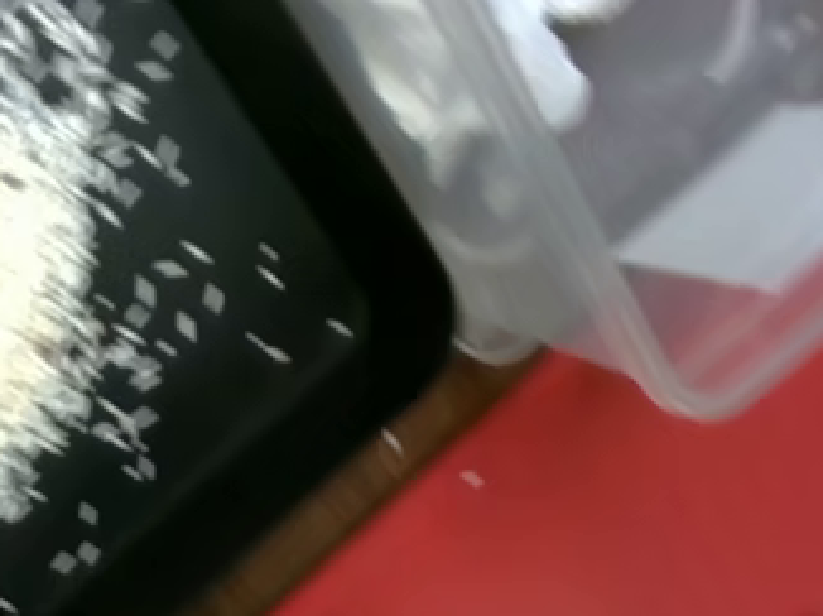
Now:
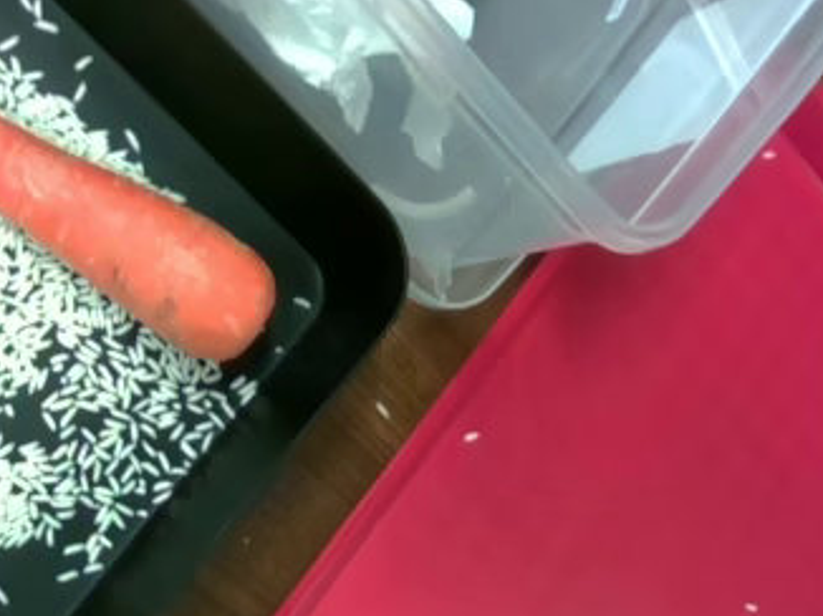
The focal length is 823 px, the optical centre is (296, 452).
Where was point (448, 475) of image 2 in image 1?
[445, 515]
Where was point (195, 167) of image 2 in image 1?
[257, 172]
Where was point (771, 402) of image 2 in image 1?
[753, 478]
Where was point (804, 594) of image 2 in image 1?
out of view
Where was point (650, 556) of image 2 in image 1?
[606, 604]
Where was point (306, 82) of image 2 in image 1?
[399, 126]
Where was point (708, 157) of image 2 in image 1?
[779, 321]
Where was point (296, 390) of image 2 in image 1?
[317, 421]
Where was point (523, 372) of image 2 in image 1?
[535, 422]
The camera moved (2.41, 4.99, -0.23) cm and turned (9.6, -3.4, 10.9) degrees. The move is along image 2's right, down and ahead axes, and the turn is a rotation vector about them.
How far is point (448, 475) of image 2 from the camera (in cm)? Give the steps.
Match in image 1: (445, 515)
Lens distortion: small
With the camera's turn undone = (445, 515) rotated by (-9.6, 3.4, -10.9) degrees = (523, 622)
Shift in y = 622 - 475 = 147 px
Pixels from centre = 622 - 452 = 170 px
Depth = (focal length * move down - pixels from centre * move ahead) / shift = (823 * 4.99 - 170 * (-0.23)) / 147 = (4106.77 - (-39.1)) / 147 = 4145.87 / 147 = 28.2 cm
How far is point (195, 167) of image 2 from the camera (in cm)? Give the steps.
Match in image 1: (257, 172)
Lens distortion: small
With the camera's turn undone = (257, 172) rotated by (-9.6, 3.4, -10.9) degrees = (269, 326)
Shift in y = 326 - 167 = 159 px
Pixels from centre = 326 - 452 = -126 px
Depth = (focal length * move down - pixels from centre * move ahead) / shift = (823 * 4.99 - (-126) * (-0.23)) / 159 = (4106.77 - 28.98) / 159 = 4077.79 / 159 = 25.6 cm
